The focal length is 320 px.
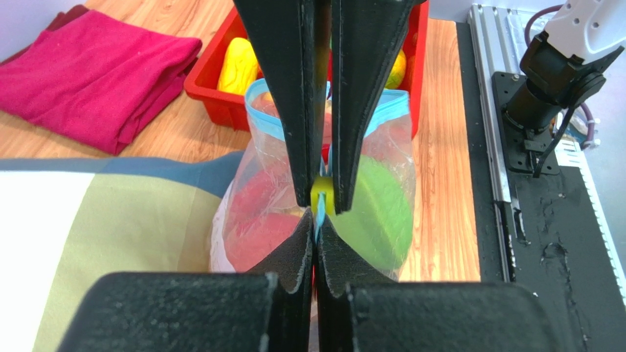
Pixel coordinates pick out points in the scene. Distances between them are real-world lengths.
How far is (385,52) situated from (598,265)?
1.488 ft

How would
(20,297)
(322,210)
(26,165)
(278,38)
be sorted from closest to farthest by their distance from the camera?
(278,38), (322,210), (20,297), (26,165)

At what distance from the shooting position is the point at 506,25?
621 millimetres

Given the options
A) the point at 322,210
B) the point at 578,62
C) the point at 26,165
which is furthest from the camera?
the point at 578,62

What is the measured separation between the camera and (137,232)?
0.829ft

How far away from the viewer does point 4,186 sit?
0.245 meters

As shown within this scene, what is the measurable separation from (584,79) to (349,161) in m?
0.409

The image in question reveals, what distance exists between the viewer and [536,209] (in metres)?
0.409

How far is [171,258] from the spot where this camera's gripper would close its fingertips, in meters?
0.170

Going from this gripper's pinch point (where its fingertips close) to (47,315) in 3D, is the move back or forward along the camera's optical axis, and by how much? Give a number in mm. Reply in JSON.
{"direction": "forward", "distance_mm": 51}

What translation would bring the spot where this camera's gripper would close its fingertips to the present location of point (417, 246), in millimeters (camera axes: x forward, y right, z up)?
(230, 121, -62)

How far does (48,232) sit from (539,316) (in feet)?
0.963

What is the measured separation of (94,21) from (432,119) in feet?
1.874

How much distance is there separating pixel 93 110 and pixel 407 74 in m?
0.432

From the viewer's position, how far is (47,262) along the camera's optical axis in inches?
8.50

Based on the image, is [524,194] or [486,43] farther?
[486,43]

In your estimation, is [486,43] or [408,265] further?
[486,43]

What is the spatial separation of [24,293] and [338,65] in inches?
9.87

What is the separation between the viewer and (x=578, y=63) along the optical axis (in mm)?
350

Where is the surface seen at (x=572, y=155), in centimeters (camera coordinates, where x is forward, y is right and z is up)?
(45.8, 37.2, 3.5)

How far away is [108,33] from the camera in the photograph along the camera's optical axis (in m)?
0.508

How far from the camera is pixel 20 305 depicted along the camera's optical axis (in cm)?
19.9

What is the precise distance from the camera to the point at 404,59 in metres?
0.470

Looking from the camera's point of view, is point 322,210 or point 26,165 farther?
point 26,165

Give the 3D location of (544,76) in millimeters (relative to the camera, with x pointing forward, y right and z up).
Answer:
(386, 278, 127)

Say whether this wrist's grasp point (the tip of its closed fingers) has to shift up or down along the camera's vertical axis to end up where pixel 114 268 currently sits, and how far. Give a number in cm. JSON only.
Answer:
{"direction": "down", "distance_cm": 4.7}

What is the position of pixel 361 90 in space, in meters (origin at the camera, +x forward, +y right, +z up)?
(0.085, 0.012, 0.024)
